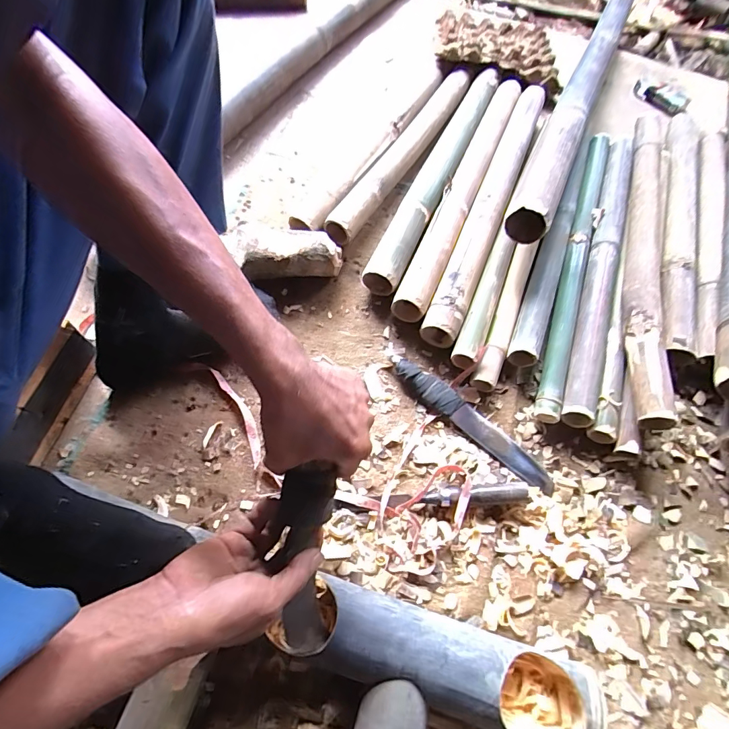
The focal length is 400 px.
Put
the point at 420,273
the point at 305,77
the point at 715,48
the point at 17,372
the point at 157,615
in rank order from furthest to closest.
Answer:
1. the point at 715,48
2. the point at 305,77
3. the point at 420,273
4. the point at 17,372
5. the point at 157,615

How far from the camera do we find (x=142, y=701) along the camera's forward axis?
35.5 cm

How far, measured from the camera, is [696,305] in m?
0.602

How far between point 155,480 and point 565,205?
760 millimetres

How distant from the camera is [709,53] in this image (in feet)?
4.472

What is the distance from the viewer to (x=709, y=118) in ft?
2.816

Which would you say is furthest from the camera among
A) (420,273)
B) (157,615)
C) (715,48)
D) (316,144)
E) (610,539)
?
(715,48)

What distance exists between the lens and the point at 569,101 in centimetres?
72.3

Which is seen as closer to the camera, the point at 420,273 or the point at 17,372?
the point at 17,372

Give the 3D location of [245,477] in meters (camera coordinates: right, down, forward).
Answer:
(-0.152, 0.145, 0.511)

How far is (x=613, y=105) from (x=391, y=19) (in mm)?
591

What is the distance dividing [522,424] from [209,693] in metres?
0.478

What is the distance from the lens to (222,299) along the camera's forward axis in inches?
11.07

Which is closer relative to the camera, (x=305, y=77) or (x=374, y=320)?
(x=374, y=320)

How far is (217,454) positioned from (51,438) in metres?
0.211

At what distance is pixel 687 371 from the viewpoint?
588 mm

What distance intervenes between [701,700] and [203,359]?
699mm

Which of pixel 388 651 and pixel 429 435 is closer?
pixel 388 651

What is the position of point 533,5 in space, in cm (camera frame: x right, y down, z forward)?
(60.7, -129.0, 143.8)

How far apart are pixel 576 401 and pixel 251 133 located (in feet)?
2.498

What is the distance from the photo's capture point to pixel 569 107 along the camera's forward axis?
27.59 inches

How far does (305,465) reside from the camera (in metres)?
0.345

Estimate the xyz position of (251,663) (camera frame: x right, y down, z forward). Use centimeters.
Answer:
(-11.9, 31.6, 42.3)
